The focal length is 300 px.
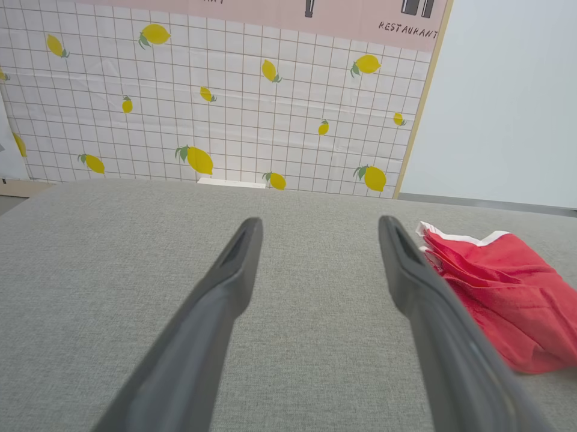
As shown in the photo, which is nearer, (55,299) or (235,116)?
(55,299)

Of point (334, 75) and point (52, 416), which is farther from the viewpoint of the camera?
point (334, 75)

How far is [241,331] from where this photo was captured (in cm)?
24.0

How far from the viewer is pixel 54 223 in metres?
0.356

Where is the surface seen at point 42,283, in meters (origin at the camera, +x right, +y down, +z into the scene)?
(-0.219, 0.060, 0.270)

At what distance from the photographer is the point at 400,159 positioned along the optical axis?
94.8 cm

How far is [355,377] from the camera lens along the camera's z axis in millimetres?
215

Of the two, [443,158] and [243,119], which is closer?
[243,119]

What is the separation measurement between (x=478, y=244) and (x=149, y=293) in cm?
32.7

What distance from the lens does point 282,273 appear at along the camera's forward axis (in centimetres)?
29.7

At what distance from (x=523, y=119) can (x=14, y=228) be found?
1.430 meters

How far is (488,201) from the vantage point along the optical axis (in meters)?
1.192

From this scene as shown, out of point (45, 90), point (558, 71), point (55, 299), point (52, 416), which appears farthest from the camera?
point (558, 71)

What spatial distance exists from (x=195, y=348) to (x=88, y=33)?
1020 mm

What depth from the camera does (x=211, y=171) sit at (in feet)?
3.219

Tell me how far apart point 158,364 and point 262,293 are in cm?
21.7

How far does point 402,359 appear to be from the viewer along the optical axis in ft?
0.747

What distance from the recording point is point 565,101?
3.207 ft

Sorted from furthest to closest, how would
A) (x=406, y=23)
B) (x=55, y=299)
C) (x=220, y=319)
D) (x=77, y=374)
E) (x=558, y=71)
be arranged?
(x=558, y=71) > (x=406, y=23) > (x=55, y=299) > (x=77, y=374) > (x=220, y=319)

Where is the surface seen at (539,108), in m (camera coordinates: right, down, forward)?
(0.936, -0.403, 0.993)

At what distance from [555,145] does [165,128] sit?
1.451m

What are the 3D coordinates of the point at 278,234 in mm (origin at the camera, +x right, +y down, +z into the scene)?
(-11, 21, 356)

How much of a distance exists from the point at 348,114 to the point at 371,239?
62.6 centimetres
